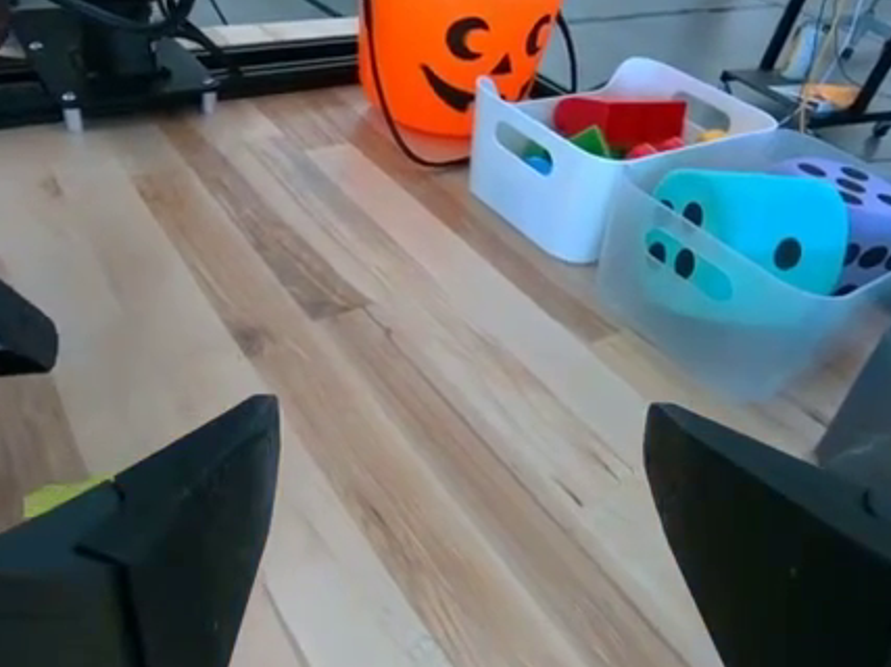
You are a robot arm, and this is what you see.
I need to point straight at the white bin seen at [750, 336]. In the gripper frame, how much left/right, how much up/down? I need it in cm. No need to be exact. right: 17, down: 8
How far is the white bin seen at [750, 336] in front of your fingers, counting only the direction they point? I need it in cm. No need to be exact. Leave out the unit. 22
